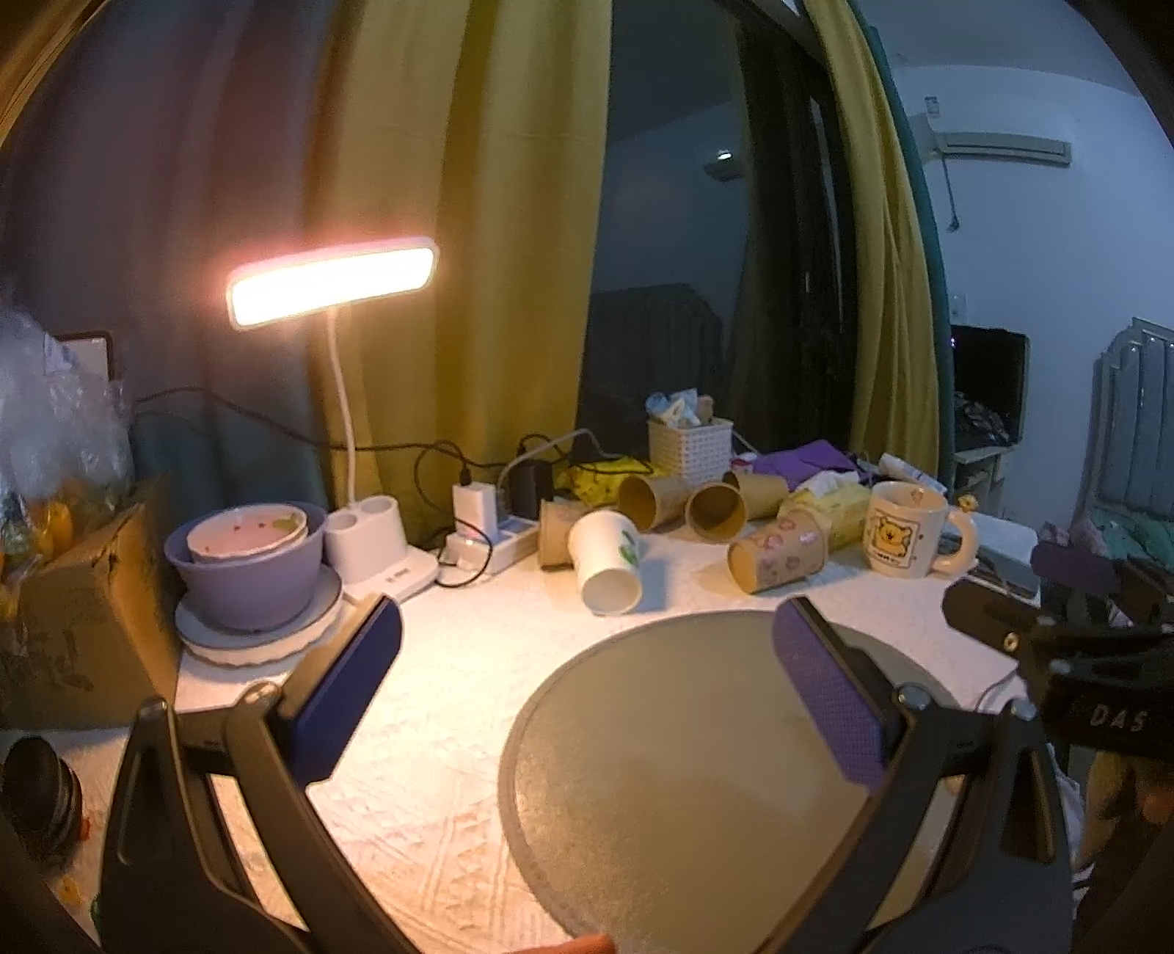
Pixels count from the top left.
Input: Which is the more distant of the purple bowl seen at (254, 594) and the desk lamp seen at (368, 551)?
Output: desk lamp
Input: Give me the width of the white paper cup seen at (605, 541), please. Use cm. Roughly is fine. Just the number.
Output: 6
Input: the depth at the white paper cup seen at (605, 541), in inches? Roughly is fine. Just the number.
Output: 16
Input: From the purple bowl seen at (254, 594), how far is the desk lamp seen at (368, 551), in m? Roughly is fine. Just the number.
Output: 0.14
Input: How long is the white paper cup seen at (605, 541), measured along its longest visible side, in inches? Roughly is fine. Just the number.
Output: 4
